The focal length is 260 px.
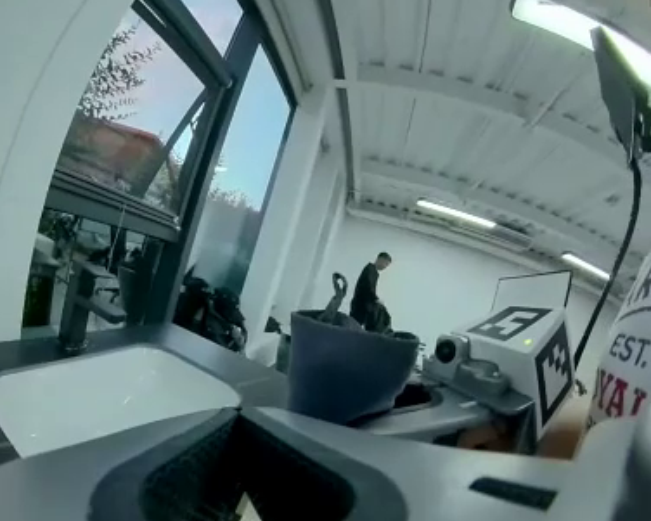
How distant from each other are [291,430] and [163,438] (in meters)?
0.04

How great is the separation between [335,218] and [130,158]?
11.330 ft

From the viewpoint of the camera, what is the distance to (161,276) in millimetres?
1053

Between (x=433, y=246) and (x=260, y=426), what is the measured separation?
177.68 inches

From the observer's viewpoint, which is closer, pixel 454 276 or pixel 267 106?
pixel 267 106

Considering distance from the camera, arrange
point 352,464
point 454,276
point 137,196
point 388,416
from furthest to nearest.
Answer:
point 454,276 → point 137,196 → point 388,416 → point 352,464

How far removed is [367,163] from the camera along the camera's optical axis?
384.5cm

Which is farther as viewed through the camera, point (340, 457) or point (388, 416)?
point (388, 416)

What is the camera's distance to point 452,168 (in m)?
3.45

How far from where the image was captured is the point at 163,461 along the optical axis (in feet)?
0.17

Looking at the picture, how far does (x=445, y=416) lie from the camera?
146mm

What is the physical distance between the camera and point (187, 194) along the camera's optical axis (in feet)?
3.43

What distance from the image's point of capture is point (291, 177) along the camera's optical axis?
2.04 metres

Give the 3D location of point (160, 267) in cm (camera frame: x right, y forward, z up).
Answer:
(-76.0, 105.5, -2.4)

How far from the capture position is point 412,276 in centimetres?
420.0

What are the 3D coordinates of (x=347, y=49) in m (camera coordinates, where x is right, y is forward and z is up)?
(0.275, 1.848, 1.640)

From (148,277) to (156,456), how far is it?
49.14 inches
